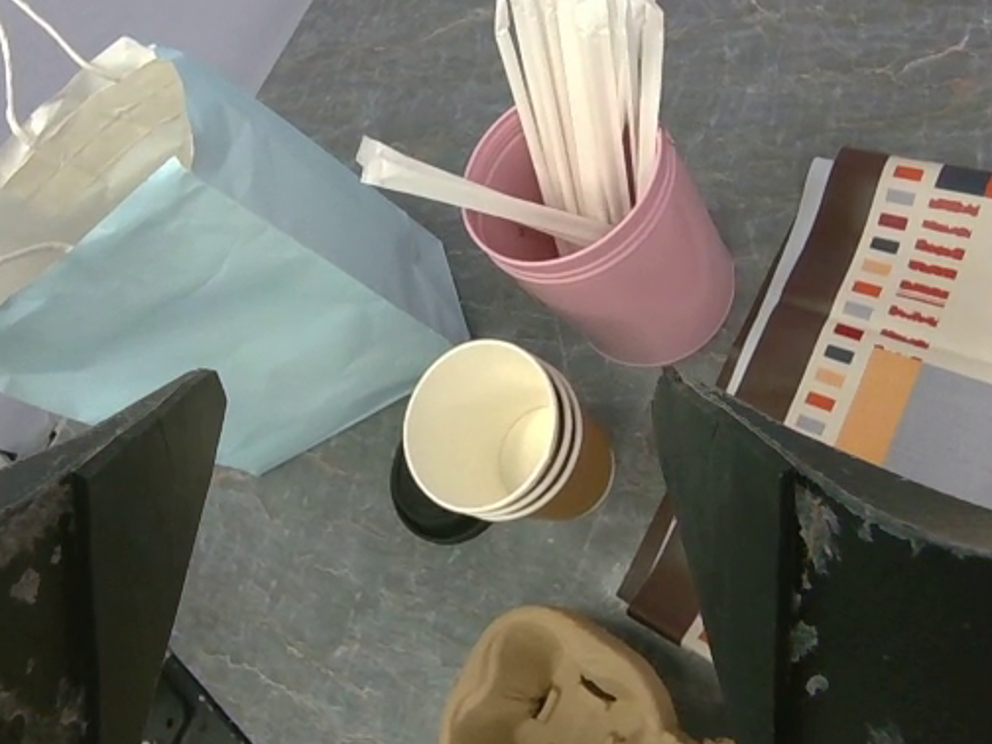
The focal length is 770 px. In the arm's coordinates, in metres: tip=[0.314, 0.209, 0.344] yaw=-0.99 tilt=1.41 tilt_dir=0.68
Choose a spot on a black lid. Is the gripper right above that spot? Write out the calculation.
Black lid: at (426, 520)
Spot straight below the gripper: (760, 590)
Offset right in the picture ≈ -0.199 m
Offset up in the picture ≈ 0.058 m
Picture right, in the arm's axes = (cos(yaw), sin(yaw)) = (cos(-0.99), sin(-0.99)) = (0.549, -0.836)
Picture up, in the arm's axes = (-sin(yaw), cos(yaw)) = (0.836, 0.549)
Move = offset right · picture right + offset up · picture up = -0.199 · (0.549, -0.836) + 0.058 · (0.836, 0.549) = (-0.061, 0.198) m
New position = tip + move = (0.314, 0.209) + (-0.061, 0.198) = (0.253, 0.407) m
Distance to move = √((-0.061)² + 0.198²) = 0.207 m
Lined up (within 0.02 m)? 0.207 ≥ 0.02, so no
